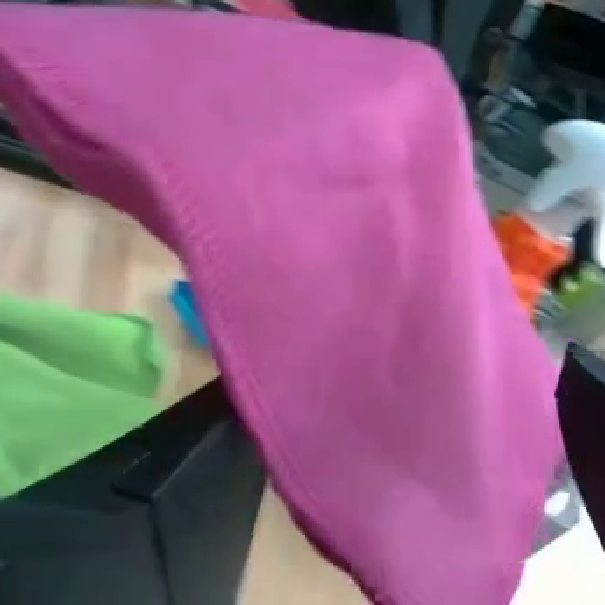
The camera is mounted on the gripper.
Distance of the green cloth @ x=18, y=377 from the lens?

30.4 cm

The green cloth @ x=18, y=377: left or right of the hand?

left

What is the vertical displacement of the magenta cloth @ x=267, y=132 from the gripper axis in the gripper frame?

up 4.7 cm

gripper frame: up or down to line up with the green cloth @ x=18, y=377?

down

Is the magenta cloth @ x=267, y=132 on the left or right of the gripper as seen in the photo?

left

